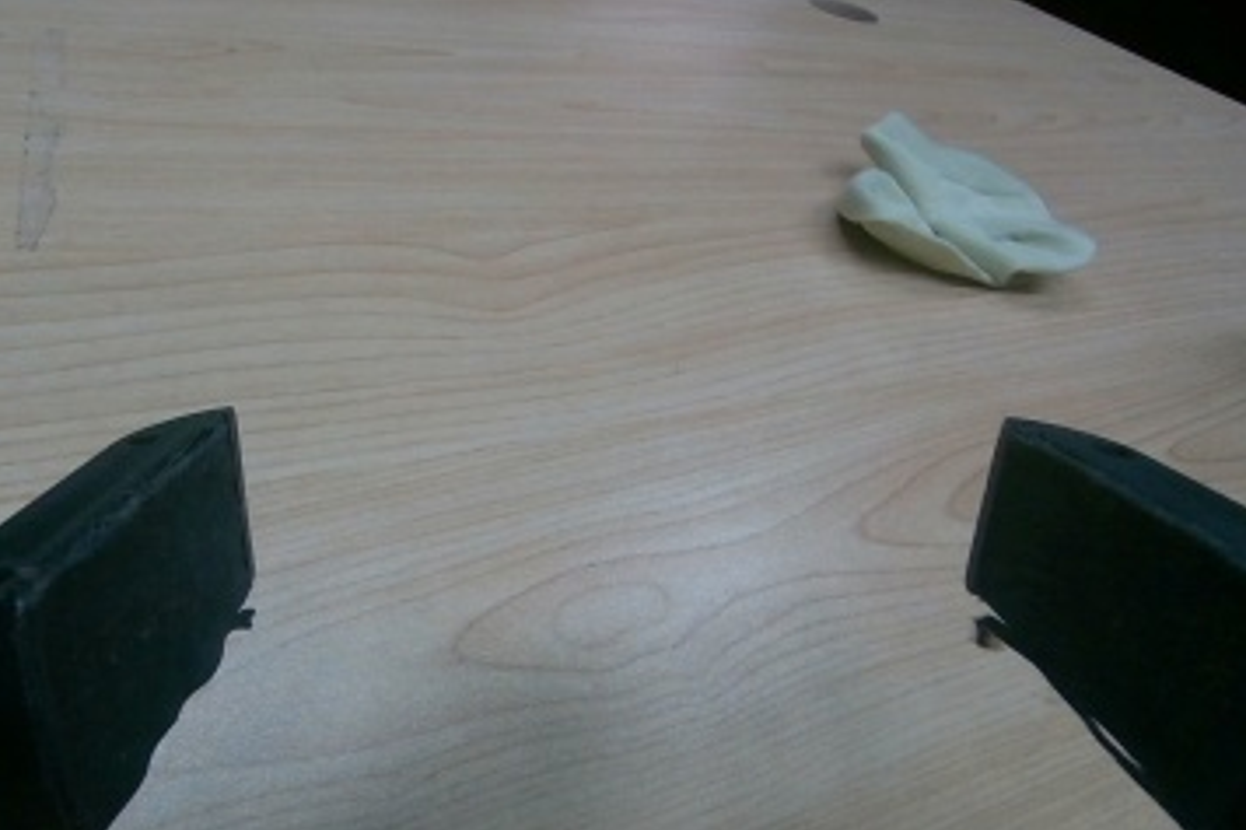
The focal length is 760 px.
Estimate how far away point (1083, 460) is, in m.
0.076
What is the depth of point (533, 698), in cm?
13.3
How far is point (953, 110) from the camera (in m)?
0.410
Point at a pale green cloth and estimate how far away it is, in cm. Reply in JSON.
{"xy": [943, 204], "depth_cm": 28.9}
